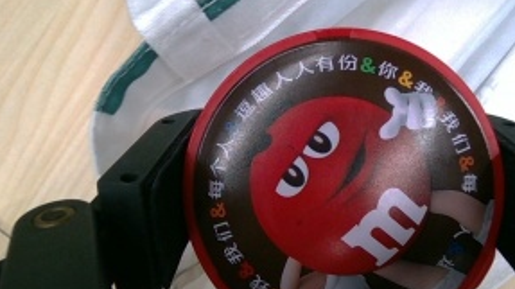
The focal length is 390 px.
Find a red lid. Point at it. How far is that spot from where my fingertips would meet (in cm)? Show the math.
Where the fingertips would meet: at (341, 143), depth ≈ 11.2 cm
Red lid: at (345, 167), depth ≈ 8.1 cm
Ahead = object depth − fingertip depth = 8.1 − 11.2 = -3.1 cm
Right of the fingertips ≈ -0.2 cm
Down from the fingertips ≈ 0.5 cm
Total distance = √(ahead² + right² + down²) = √((-3.1)² + (-0.2)² + 0.5²) = 3.1 cm
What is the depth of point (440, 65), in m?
0.079
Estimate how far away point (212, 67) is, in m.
0.166
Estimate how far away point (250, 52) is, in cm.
17.2
